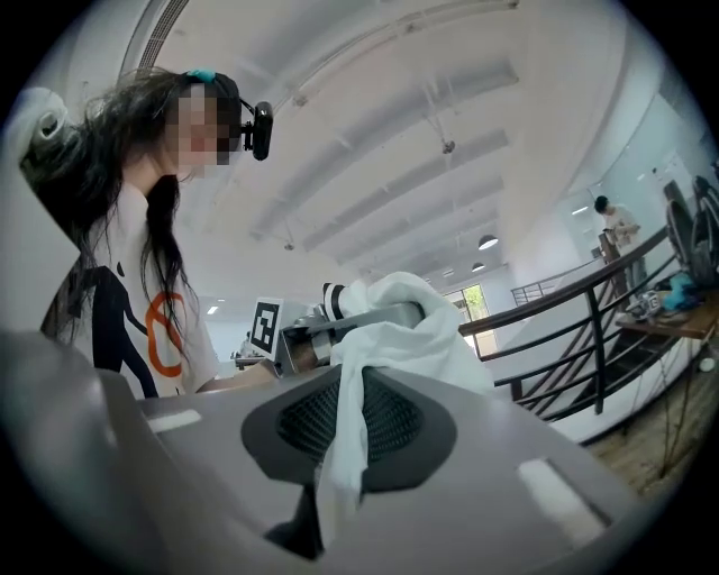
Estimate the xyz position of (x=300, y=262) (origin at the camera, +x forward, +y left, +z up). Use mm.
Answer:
(4330, 1510, 577)

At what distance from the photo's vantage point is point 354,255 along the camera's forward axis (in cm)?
528.5

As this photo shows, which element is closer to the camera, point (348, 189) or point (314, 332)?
point (314, 332)

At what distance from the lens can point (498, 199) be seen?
136.11 inches

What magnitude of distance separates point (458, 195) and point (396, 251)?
2466mm

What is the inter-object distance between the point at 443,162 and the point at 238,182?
3.46 metres

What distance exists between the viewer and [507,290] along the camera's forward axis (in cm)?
529.9

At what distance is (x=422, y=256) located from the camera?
5605mm

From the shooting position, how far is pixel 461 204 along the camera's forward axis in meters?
3.64

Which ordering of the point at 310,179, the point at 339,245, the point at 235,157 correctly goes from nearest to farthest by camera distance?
the point at 235,157, the point at 310,179, the point at 339,245

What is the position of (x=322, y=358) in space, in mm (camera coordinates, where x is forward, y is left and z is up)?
(220, 48, -103)

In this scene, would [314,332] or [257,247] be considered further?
[257,247]

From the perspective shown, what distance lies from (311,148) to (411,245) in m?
4.00

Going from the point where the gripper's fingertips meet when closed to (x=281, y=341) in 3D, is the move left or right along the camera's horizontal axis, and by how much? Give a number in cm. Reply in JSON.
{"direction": "left", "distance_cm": 9.7}

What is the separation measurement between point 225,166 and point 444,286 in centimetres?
729.8

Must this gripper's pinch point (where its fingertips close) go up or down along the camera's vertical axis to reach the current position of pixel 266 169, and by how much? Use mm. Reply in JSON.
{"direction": "up", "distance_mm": 1731}

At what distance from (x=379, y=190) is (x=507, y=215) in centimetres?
390.1

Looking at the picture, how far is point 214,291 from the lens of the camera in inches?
102.74

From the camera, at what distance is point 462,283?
6151 millimetres

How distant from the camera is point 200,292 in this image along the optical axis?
2.40 metres

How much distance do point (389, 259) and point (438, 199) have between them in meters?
2.69

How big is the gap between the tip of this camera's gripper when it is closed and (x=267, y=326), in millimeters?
180

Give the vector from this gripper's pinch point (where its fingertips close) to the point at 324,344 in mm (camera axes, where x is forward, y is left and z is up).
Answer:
(113, 38, -28)

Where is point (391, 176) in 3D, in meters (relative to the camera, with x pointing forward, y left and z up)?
(2.761, -0.609, 1.948)

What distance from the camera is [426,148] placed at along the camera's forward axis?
223.6 centimetres

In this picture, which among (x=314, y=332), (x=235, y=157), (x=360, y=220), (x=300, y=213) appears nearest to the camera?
(x=314, y=332)
